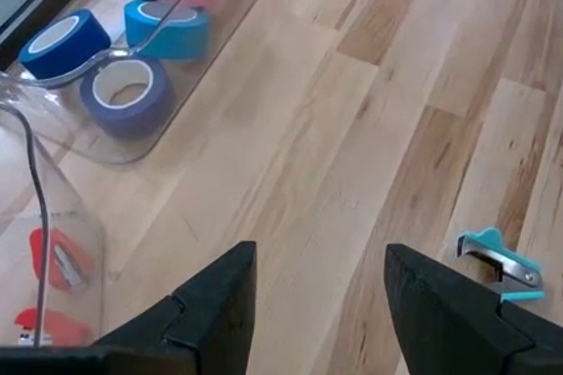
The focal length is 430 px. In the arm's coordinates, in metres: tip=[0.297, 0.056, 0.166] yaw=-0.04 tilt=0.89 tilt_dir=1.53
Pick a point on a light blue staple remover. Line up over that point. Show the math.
Light blue staple remover: at (501, 267)
Going straight down, the gripper lands at: (303, 370)
Offset right in the image ≈ 0.120 m
Offset up in the image ≈ 0.053 m
Image right, in the arm's axes = (cos(yaw), sin(yaw)) = (cos(-0.04), sin(-0.04)) = (0.999, -0.040)
Image up, in the arm's axes = (-sin(yaw), cos(yaw)) = (0.040, 0.999)
Move = offset right × image right + offset up × image up = 0.120 × (0.999, -0.040) + 0.053 × (0.040, 0.999) = (0.122, 0.048) m
Goal = tip + move = (0.297, 0.056) + (0.122, 0.048) = (0.419, 0.104) m
Length of the move = √(0.122² + 0.048²) = 0.131 m
Already lined up (within 0.02 m)? 0.131 ≥ 0.02, so no
